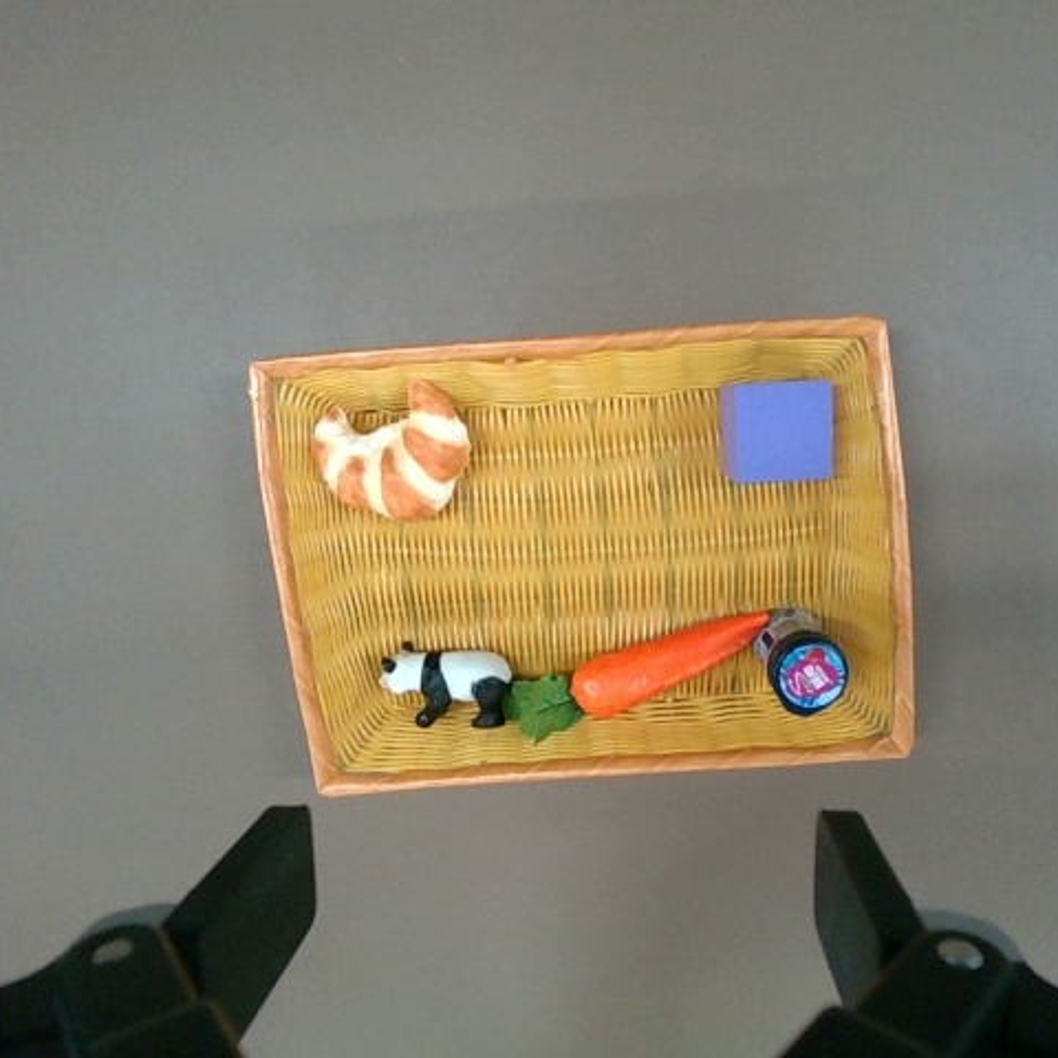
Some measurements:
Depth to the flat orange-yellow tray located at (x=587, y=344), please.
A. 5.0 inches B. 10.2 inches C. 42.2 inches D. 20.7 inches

D

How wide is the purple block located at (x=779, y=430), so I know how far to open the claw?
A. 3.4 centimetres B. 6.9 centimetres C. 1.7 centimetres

B

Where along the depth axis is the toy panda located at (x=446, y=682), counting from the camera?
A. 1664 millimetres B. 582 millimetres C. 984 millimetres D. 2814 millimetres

B

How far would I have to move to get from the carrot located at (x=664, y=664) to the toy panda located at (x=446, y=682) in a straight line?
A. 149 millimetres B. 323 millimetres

A

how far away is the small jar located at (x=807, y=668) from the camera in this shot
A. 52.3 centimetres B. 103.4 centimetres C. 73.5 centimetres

A

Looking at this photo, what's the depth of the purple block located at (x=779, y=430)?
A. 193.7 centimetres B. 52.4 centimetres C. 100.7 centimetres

B

